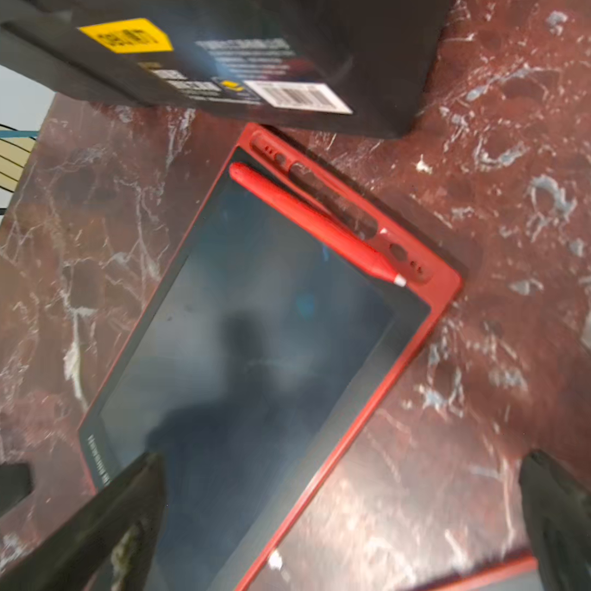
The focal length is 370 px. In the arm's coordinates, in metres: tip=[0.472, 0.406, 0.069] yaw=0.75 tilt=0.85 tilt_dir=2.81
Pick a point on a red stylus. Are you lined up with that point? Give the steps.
Red stylus: pixel (318, 221)
Where the gripper would land, going straight down: (403, 438)
Gap right in the image ≈ -0.034 m
Gap up in the image ≈ 0.082 m
Image right, in the arm's axes = (cos(yaw), sin(yaw)) = (cos(0.75), sin(0.75)) = (0.732, 0.682)
Image up, in the arm's axes = (-sin(yaw), cos(yaw)) = (-0.682, 0.732)
Move = gap right · image right + gap up · image up = -0.034 · (0.732, 0.682) + 0.082 · (-0.682, 0.732) = (-0.081, 0.037) m
Target = tip + move = (0.472, 0.406) + (-0.081, 0.037) = (0.391, 0.443) m
Distance to move = √((-0.081)² + 0.037²) = 0.089 m
Lined up (within 0.02 m)? 0.089 ≥ 0.02, so no
